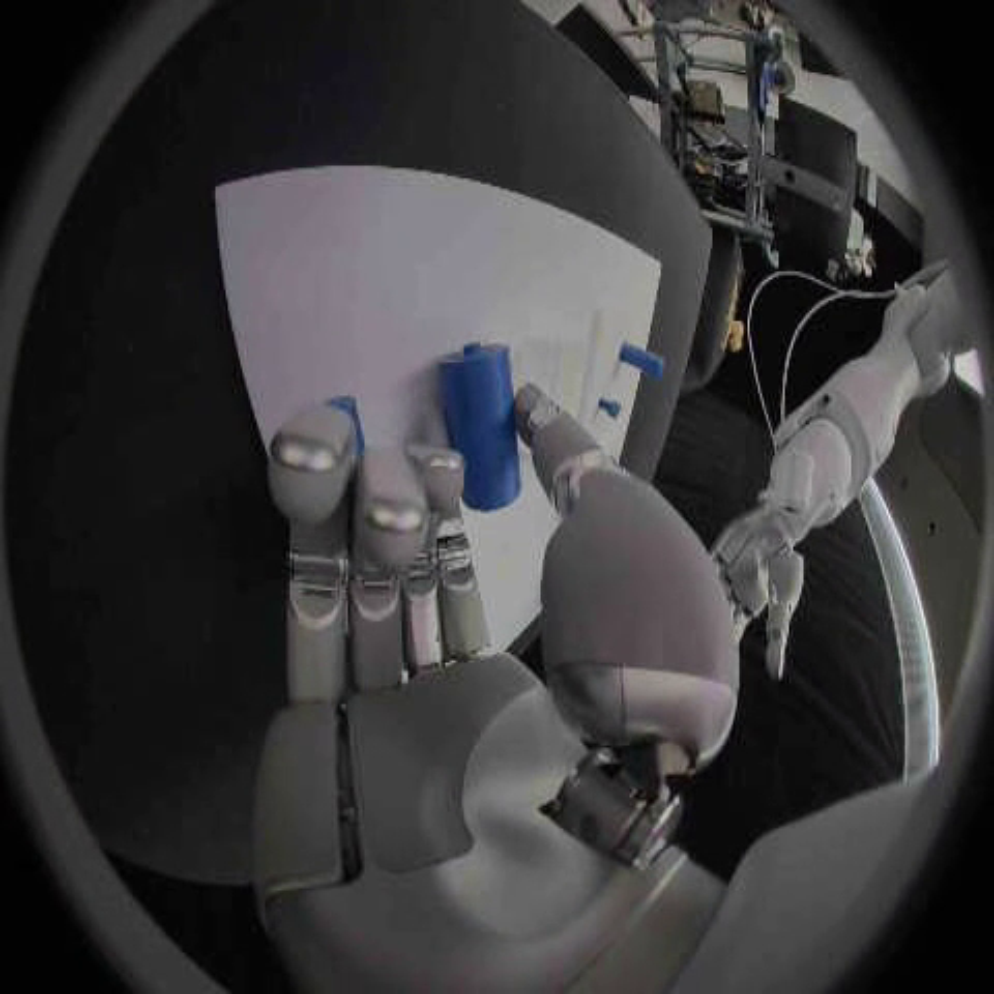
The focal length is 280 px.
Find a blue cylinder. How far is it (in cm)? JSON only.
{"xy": [477, 394], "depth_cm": 11.7}
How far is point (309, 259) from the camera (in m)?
0.069
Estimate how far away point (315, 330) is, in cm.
8.2
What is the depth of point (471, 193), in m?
0.095
